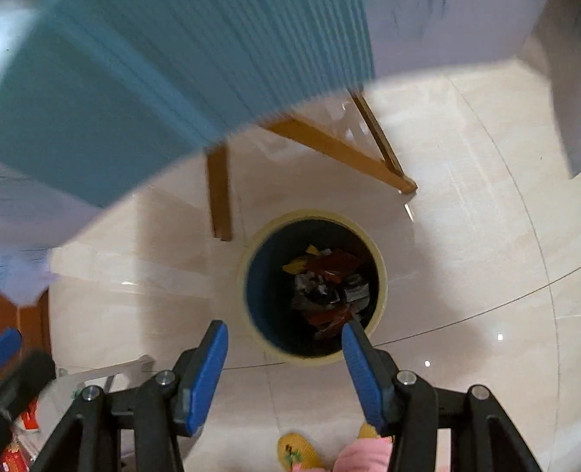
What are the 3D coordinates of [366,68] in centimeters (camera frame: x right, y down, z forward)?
(4.0, -9.0, 11.6)

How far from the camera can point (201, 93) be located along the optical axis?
11.4 centimetres

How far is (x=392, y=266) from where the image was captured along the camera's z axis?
22.36 inches

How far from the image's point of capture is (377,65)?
0.11 m

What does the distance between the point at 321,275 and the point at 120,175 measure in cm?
41.4

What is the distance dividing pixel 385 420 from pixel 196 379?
0.203 ft

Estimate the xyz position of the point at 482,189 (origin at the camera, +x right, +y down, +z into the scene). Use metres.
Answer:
(0.484, -0.127, 0.533)

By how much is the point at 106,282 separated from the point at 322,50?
1.16 meters

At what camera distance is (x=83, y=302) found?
3.131 feet

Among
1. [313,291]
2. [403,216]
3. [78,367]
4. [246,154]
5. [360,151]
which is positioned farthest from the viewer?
[78,367]

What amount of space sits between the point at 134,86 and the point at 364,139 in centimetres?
67.2

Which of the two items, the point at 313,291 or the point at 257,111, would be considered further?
the point at 313,291

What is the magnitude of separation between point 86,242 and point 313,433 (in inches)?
50.81

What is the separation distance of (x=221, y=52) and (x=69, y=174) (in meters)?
0.13

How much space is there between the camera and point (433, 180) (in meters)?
0.58

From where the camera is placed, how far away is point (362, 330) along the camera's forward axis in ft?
0.34

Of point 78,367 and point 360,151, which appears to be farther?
point 78,367

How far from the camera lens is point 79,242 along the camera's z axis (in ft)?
3.54

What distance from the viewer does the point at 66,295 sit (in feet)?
3.40

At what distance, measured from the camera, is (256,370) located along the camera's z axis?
611 millimetres

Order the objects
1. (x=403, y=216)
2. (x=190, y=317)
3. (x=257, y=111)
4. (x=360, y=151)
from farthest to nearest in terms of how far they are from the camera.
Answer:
(x=190, y=317)
(x=403, y=216)
(x=360, y=151)
(x=257, y=111)

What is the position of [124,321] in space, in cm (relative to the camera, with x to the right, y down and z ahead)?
(-62.7, 31.1, 81.8)
